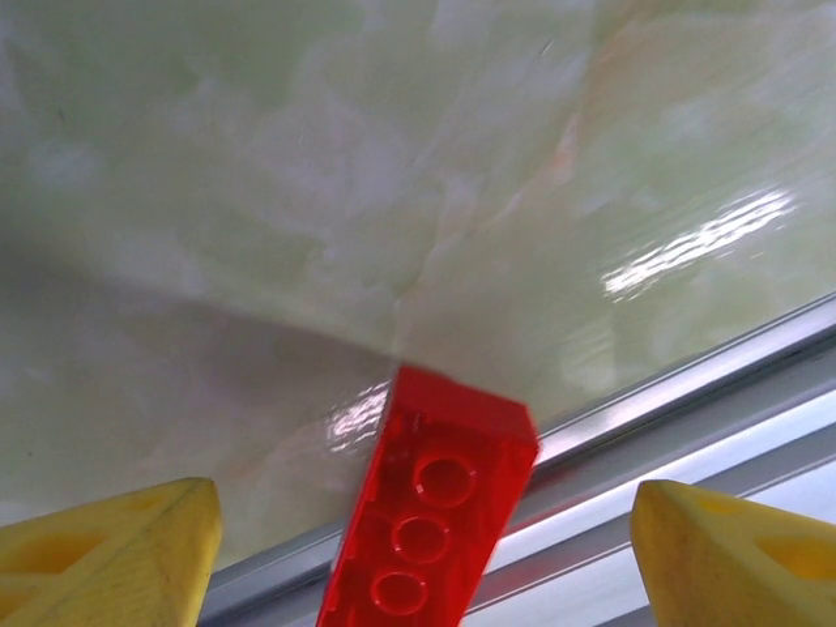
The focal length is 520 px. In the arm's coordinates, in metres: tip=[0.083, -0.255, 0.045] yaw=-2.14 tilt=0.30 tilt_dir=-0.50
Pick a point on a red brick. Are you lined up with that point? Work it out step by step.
Red brick: pixel (443, 477)
Where the gripper would land: (425, 442)
Error right in the image ≈ 0.004 m
Error up in the image ≈ -0.008 m
Image right, in the arm's axes = (cos(yaw), sin(yaw)) = (cos(-2.14), sin(-2.14)) = (-0.539, -0.842)
Image up, in the arm's axes = (-sin(yaw), cos(yaw)) = (0.842, -0.539)
Move = error right * image right + error up * image up = 0.004 * (-0.539, -0.842) + (-0.008) * (0.842, -0.539) = (-0.009, 0.001) m
Goal = tip + move = (0.083, -0.255) + (-0.009, 0.001) = (0.074, -0.254) m
Length of the move = sqrt((-0.009)^2 + 0.001^2) = 0.009 m
Lined up (within 0.02 m)? 0.009 < 0.02, so yes
